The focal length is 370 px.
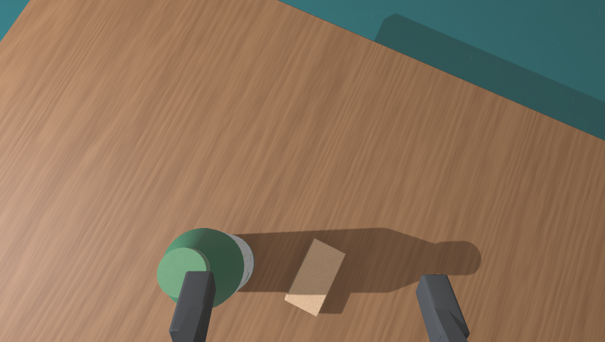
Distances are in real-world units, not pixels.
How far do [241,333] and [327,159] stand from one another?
0.697 ft

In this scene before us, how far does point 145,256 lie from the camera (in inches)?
15.96

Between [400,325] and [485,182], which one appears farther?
[485,182]

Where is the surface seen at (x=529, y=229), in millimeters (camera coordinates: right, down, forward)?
(263, 68, 431)

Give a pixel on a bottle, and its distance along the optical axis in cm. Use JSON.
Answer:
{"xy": [217, 257], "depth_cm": 26.2}

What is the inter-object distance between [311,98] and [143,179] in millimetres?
217

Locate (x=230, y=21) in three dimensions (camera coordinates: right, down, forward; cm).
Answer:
(-9.0, -18.8, 46.9)

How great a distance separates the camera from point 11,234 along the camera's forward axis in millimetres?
404

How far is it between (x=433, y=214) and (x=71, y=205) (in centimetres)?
40.7

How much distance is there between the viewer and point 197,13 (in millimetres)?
470

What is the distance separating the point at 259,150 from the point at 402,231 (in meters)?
0.189

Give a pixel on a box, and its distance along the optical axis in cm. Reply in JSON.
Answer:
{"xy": [314, 277], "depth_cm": 38.7}

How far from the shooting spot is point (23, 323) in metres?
0.386

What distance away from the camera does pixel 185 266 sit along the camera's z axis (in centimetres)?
23.0

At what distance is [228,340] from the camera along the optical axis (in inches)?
15.42

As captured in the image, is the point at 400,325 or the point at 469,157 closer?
the point at 400,325

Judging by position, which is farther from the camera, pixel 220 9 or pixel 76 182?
pixel 220 9

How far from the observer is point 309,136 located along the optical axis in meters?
0.443

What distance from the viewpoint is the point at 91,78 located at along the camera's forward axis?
0.445 m
